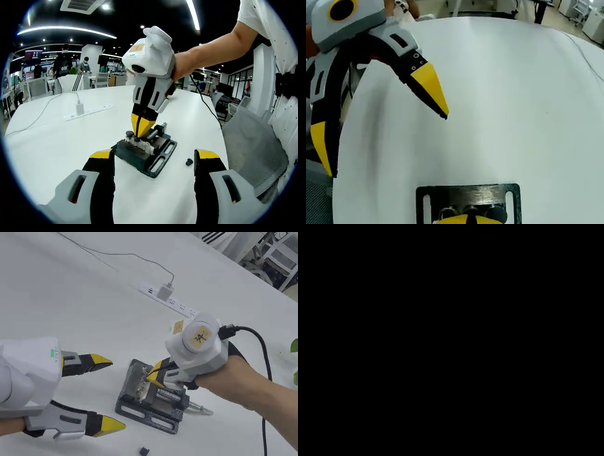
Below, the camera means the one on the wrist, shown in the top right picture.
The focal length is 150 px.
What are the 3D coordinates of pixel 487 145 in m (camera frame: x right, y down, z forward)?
(0.046, 0.046, 0.202)

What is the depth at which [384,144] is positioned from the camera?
216mm

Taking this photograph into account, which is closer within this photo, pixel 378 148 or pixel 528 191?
pixel 528 191

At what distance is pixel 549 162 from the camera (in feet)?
0.590

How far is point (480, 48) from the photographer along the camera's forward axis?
32.4 cm

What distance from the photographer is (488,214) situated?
0.336 feet

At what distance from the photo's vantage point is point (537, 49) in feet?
1.065

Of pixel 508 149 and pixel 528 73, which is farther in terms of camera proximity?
pixel 528 73

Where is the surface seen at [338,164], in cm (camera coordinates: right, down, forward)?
(-22.1, 8.1, 20.5)

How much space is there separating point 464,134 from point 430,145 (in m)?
0.053

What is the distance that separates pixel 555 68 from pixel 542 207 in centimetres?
29.8

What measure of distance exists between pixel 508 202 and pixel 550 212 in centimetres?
6.9

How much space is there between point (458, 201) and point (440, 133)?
110 mm

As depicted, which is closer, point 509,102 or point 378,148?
point 378,148

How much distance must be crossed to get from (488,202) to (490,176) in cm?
5.8

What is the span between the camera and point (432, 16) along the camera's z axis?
888 millimetres

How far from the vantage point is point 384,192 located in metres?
0.176

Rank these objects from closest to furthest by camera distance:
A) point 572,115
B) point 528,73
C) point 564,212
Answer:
point 564,212, point 572,115, point 528,73

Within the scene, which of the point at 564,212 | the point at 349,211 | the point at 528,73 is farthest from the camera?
the point at 528,73

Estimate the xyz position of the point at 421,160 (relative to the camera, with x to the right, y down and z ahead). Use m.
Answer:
(-0.047, 0.066, 0.198)

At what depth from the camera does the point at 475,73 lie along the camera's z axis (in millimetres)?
279

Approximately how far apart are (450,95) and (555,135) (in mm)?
185

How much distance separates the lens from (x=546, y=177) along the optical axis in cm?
16.9
